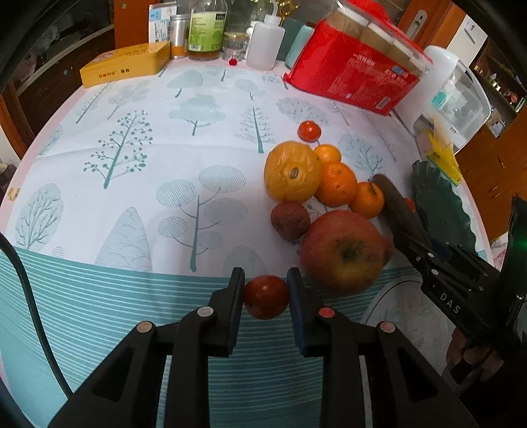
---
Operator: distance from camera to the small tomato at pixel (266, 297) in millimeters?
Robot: 106
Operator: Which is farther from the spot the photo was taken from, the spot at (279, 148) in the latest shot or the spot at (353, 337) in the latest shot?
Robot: spot at (279, 148) in the latest shot
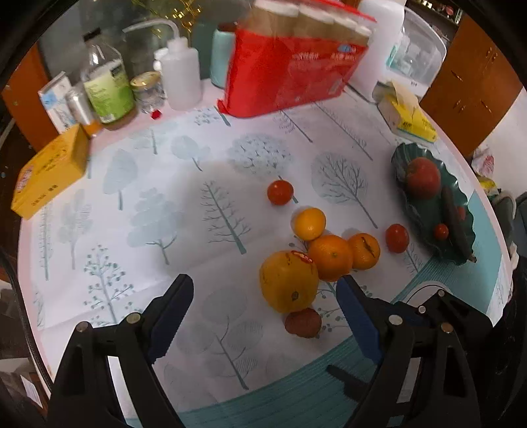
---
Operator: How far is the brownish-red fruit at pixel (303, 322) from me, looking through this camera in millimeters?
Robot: 156
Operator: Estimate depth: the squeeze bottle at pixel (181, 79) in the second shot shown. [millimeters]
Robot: 240
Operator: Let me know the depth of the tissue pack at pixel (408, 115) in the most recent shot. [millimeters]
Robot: 297
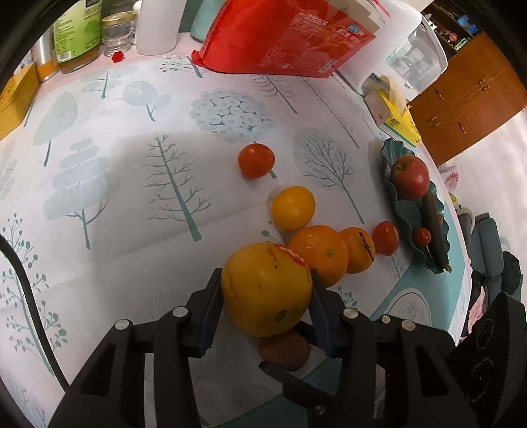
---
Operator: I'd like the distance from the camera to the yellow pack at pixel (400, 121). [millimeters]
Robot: 299
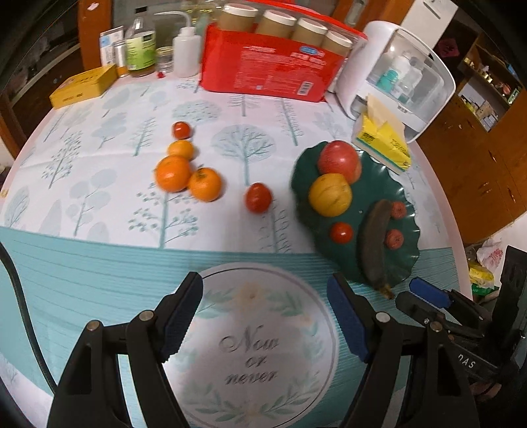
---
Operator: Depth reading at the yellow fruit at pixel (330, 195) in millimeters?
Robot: 221
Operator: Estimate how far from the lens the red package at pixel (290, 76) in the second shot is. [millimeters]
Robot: 233
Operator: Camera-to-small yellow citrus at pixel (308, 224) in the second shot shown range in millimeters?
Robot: 195
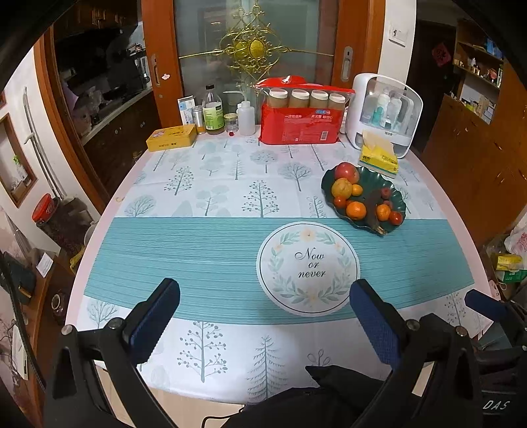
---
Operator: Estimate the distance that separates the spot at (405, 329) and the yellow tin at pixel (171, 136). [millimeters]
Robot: 777
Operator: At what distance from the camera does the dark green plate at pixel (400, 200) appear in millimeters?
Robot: 459
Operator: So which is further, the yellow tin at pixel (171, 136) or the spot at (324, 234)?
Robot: yellow tin at pixel (171, 136)
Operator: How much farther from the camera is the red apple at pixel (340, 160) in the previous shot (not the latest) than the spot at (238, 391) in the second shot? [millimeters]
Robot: 98
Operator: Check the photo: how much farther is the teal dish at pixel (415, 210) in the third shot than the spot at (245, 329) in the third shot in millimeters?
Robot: 169
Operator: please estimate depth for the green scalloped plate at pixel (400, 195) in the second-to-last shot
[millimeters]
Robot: 306
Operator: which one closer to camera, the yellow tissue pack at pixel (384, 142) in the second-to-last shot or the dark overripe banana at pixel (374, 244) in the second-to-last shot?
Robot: dark overripe banana
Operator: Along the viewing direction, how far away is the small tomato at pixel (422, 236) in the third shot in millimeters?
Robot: 225
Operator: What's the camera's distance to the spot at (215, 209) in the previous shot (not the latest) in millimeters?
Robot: 234
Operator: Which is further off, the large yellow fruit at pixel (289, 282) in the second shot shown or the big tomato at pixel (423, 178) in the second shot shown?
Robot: big tomato
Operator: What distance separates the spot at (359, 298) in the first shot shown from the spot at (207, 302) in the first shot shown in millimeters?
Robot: 135
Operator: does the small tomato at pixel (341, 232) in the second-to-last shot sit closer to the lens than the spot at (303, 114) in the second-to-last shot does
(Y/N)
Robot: Y
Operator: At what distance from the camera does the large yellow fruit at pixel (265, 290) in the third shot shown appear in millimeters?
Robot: 87
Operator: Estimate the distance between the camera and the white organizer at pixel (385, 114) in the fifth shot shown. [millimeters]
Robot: 567
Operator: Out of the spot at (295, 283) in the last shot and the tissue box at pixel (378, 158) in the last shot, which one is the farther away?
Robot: tissue box at pixel (378, 158) in the last shot
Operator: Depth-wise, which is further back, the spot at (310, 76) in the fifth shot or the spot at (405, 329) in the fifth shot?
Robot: spot at (310, 76) in the fifth shot
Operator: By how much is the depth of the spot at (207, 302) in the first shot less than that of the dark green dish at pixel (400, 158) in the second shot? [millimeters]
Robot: 131
